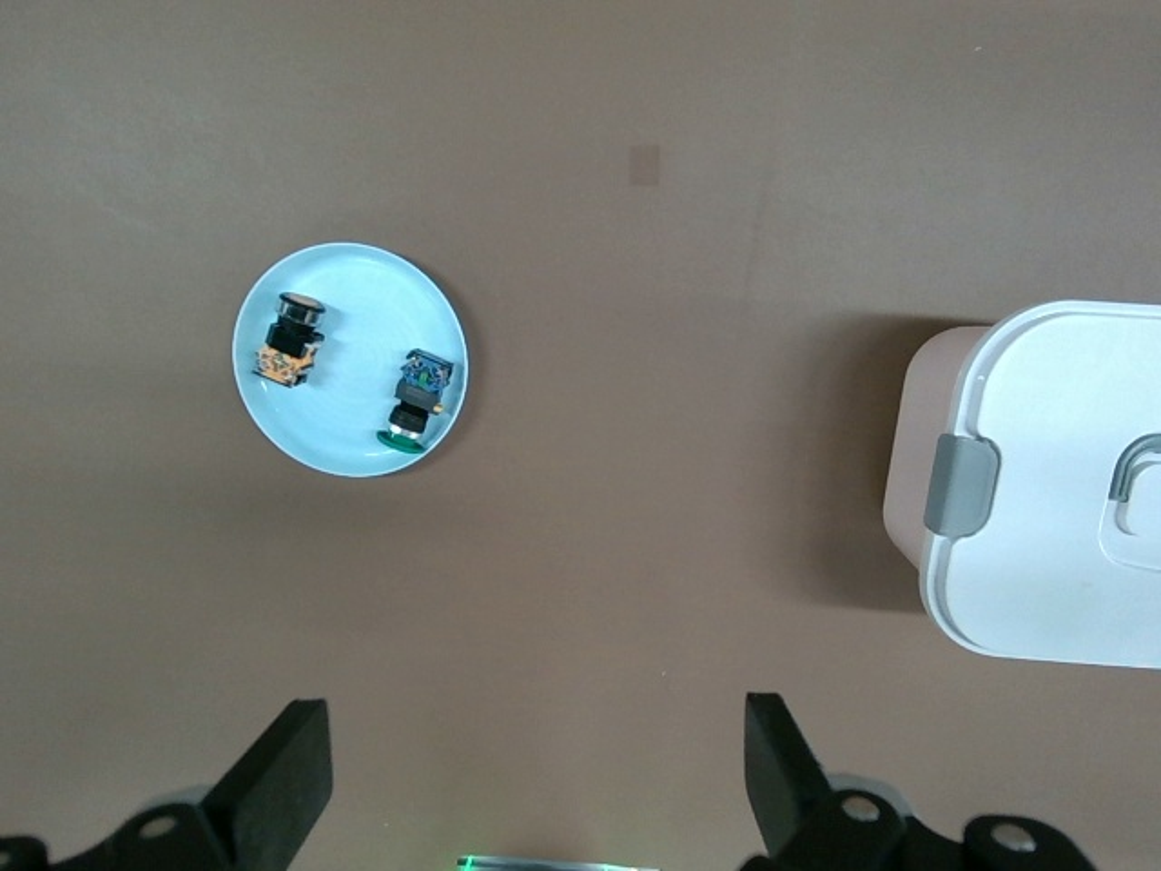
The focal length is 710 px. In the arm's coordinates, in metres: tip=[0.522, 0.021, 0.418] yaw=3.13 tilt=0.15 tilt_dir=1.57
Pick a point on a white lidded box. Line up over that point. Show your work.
White lidded box: pixel (1053, 492)
Where the gripper would land: (572, 399)
Offset right in the image ~ 0.306 m
Offset up in the image ~ -0.040 m
Image right, in the arm's axes = (cos(yaw), sin(yaw)) = (cos(3.13), sin(3.13)) = (-1.000, 0.012)
Image up, in the arm's axes = (-sin(yaw), cos(yaw)) = (-0.012, -1.000)
Move = offset right * image right + offset up * image up = 0.306 * (-1.000, 0.012) + (-0.040) * (-0.012, -1.000) = (-0.306, 0.044) m
Goal = tip + move = (0.522, 0.021) + (-0.306, 0.044) = (0.216, 0.065) m
Distance to move = sqrt((-0.306)**2 + 0.044**2) = 0.309 m
Already lined up (within 0.02 m)? 0.309 >= 0.02, so no
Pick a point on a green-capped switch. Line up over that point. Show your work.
Green-capped switch: pixel (419, 389)
Where the gripper would land: (572, 399)
Offset right in the image ~ -0.118 m
Offset up in the image ~ 0.015 m
Image right, in the arm's axes = (cos(yaw), sin(yaw)) = (cos(3.13), sin(3.13)) = (-1.000, 0.012)
Image up, in the arm's axes = (-sin(yaw), cos(yaw)) = (-0.012, -1.000)
Move = offset right * image right + offset up * image up = -0.118 * (-1.000, 0.012) + 0.015 * (-0.012, -1.000) = (0.118, -0.016) m
Goal = tip + move = (0.522, 0.021) + (0.118, -0.016) = (0.640, 0.005) m
Distance to move = sqrt(0.118**2 + (-0.016)**2) = 0.119 m
Already lined up (within 0.02 m)? 0.119 >= 0.02, so no
